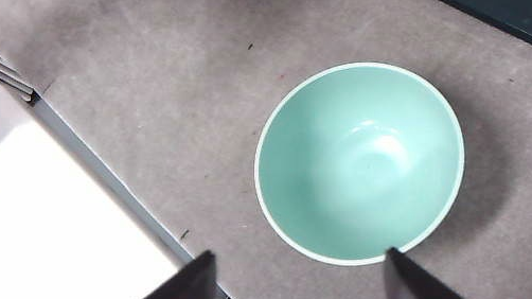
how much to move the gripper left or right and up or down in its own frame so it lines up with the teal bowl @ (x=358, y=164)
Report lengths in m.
right: 0.041, down: 0.055
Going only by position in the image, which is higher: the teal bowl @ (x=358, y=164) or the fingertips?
the teal bowl @ (x=358, y=164)
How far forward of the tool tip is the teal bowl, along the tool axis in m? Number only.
0.195
